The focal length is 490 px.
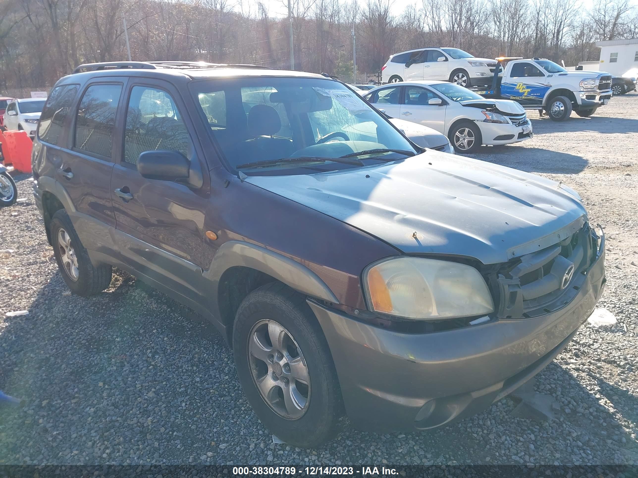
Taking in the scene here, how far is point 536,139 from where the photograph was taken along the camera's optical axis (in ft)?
43.9

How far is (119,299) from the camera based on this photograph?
4.31 metres

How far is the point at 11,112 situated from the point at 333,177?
1587 centimetres

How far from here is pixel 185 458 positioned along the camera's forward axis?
2434 millimetres

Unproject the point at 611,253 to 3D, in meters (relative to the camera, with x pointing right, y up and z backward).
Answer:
(2.88, -0.14, -4.81)

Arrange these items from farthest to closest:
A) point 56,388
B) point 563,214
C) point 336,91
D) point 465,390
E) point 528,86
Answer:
point 528,86, point 336,91, point 56,388, point 563,214, point 465,390

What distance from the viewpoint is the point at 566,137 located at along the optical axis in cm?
1338

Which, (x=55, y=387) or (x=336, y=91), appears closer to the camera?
(x=55, y=387)

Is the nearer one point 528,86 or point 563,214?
point 563,214

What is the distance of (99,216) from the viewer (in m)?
3.60

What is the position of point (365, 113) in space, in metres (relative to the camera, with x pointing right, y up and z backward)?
(0.36, 0.96, -3.73)

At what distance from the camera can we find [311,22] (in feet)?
185

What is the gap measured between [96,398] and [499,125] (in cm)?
1022

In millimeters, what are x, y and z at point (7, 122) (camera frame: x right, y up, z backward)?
(-9809, 3667, -15336)

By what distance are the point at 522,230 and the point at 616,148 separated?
36.4 feet

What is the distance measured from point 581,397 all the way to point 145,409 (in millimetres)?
2492

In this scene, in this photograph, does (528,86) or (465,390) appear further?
(528,86)

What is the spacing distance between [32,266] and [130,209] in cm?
273

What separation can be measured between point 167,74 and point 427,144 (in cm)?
270

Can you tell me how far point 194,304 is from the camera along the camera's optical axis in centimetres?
299

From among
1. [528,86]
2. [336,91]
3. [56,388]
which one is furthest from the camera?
[528,86]

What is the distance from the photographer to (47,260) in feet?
17.7

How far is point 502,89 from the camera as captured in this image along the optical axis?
55.7 ft
